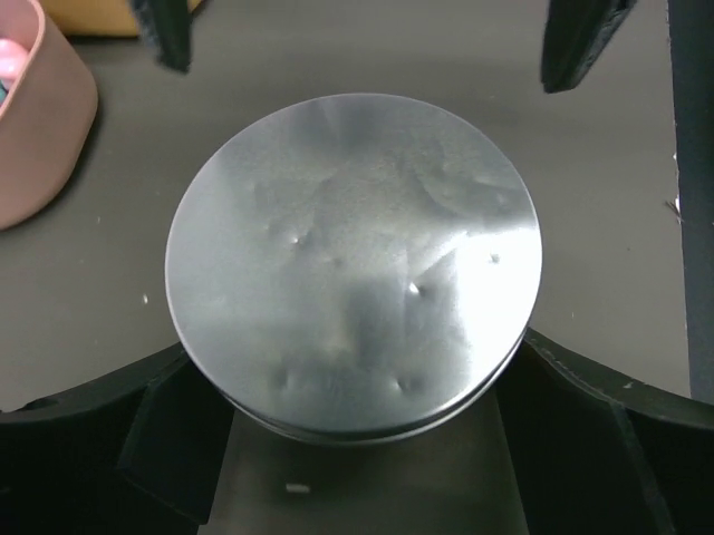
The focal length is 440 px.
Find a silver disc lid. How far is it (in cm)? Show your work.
Pixel: (353, 251)
Opposite edges: (166, 263), (540, 263)
Span in pixels = 540 - 166 = 374 px
Physical span ≈ 7.9 cm
Distance from the camera = focal length · physical span / span in pixels = 440 · 7.9 / 374 = 9.3 cm
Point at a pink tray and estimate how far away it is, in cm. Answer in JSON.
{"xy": [48, 112], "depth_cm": 16.9}
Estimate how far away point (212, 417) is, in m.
0.117
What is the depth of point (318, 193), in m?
0.097
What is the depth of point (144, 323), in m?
0.161
